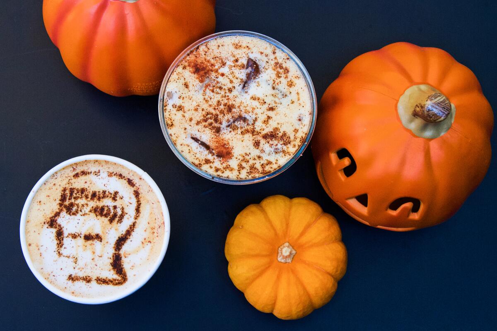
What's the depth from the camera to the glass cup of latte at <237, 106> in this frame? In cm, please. approx. 37.4 centimeters
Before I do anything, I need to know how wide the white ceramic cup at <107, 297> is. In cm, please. approx. 9.0 centimeters
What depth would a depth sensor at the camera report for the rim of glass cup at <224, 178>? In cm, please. approx. 37.1 centimeters
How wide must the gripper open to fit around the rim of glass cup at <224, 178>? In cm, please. approx. 9.9 centimeters
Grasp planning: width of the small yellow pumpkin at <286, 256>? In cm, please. approx. 8.1 centimeters
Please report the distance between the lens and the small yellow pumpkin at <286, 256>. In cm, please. approx. 38.9 centimeters
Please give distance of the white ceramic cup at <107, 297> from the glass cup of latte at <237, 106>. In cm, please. approx. 14.1 centimeters
